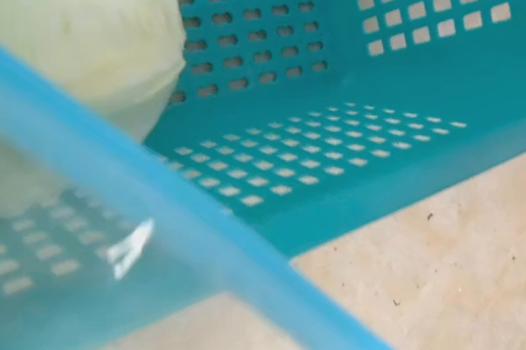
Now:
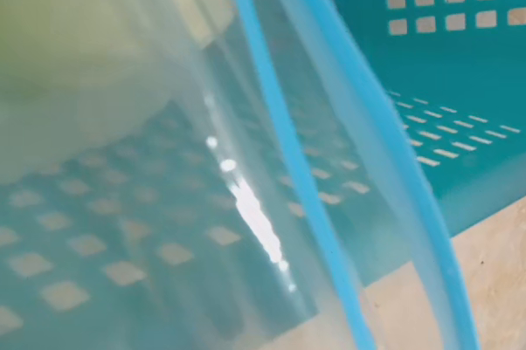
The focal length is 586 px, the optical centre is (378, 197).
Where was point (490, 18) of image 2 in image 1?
[449, 26]
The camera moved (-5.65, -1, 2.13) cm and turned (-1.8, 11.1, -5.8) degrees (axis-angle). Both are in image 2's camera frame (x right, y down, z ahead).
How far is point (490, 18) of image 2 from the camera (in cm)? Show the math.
Same point in image 1: (449, 26)
Lens distortion: small, but non-square pixels can throw off triangulation
Depth ≈ 23.8 cm
